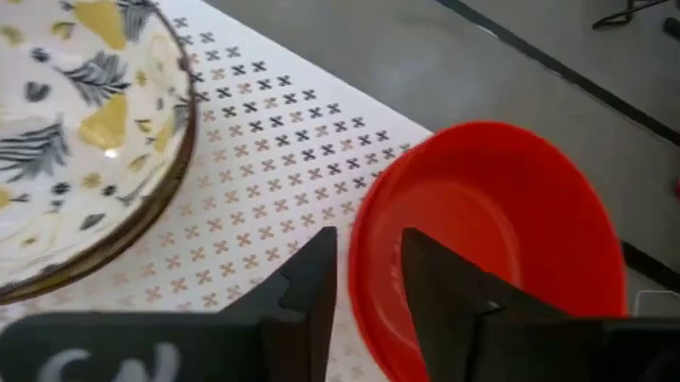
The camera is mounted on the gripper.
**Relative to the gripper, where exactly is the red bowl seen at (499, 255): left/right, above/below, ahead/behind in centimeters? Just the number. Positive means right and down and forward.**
+8.1, +4.7, +7.7

